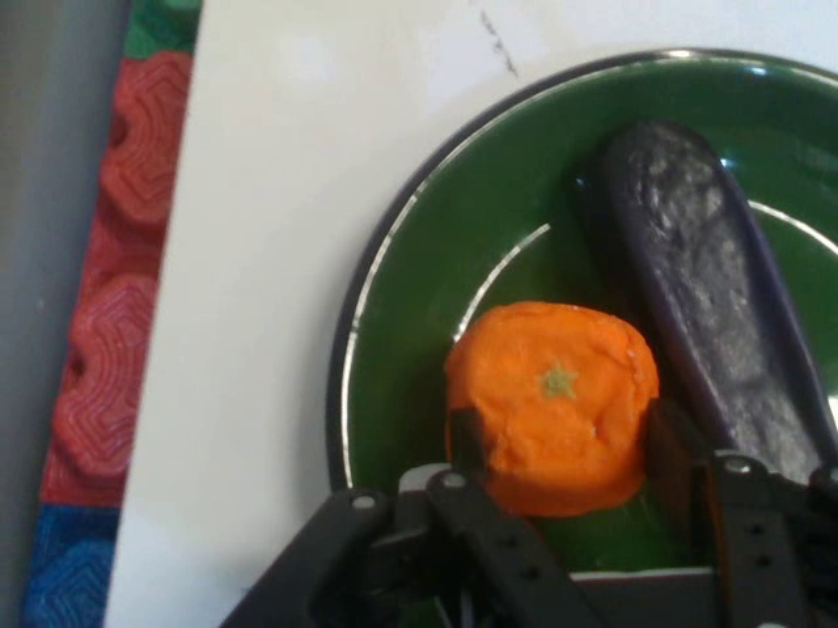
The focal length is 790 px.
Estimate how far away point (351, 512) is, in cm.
13.1
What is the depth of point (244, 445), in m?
0.25
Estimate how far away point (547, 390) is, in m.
0.20
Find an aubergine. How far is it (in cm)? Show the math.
Location: (694, 245)
Endpoints: (655, 333), (780, 275)
Size in pixels = sqrt((780 - 655)**2 + (333 - 275)**2) = 138 px
True size ~ 3.9 cm
Distance = focal length * true size / size in pixels = 790 * 3.9 / 138 = 22.3 cm
